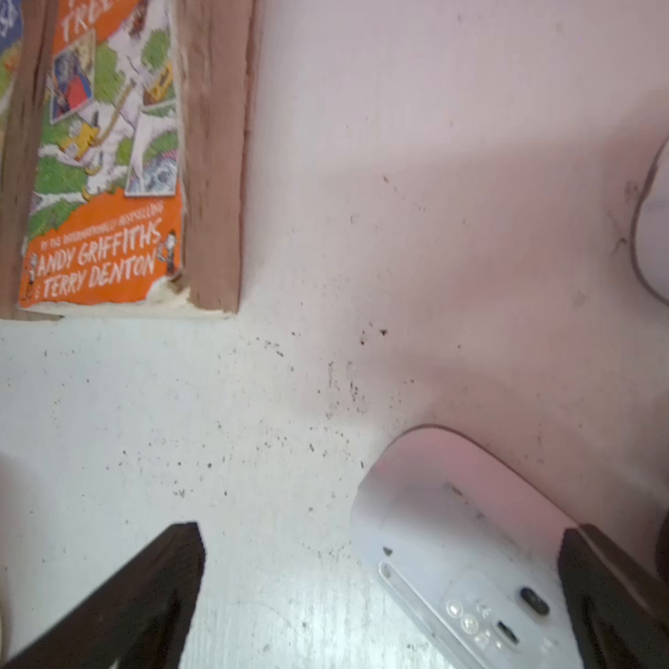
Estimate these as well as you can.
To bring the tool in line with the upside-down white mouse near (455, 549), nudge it right.
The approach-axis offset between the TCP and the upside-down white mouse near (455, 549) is 0.01 m.
